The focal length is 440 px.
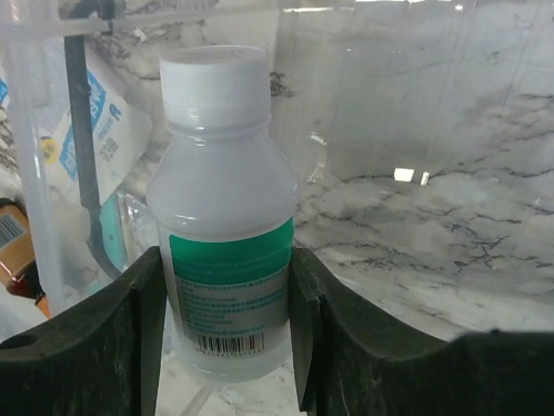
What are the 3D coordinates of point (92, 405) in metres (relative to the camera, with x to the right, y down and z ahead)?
(-0.031, 0.033, 0.071)

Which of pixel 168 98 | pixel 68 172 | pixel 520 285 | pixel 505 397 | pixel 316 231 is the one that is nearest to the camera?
pixel 505 397

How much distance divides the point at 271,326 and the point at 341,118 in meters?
0.101

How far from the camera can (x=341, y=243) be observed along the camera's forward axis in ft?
0.724

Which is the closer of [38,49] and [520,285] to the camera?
[520,285]

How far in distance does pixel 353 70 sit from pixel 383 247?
8.3 centimetres

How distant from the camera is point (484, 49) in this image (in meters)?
0.161

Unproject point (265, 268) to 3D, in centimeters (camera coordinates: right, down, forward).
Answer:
(-0.3, 1.7, 12.4)

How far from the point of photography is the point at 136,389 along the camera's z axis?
0.099 metres

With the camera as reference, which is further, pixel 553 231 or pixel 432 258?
pixel 432 258

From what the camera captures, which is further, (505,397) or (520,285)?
(520,285)

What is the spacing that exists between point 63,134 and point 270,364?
0.193m

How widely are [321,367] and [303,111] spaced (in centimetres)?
13.1

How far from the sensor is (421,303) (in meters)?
0.215

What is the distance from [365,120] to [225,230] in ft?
0.335

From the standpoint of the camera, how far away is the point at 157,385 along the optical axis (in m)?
0.125

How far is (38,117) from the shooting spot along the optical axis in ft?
0.846

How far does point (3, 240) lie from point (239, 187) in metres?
0.272

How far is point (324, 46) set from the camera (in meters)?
0.185

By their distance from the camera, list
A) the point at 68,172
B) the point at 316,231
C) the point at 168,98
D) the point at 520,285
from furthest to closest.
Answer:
1. the point at 68,172
2. the point at 316,231
3. the point at 520,285
4. the point at 168,98

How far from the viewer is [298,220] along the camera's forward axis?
22.7 cm

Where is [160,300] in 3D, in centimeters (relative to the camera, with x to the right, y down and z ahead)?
(-3.4, 2.7, 12.7)

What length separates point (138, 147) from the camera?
0.240m
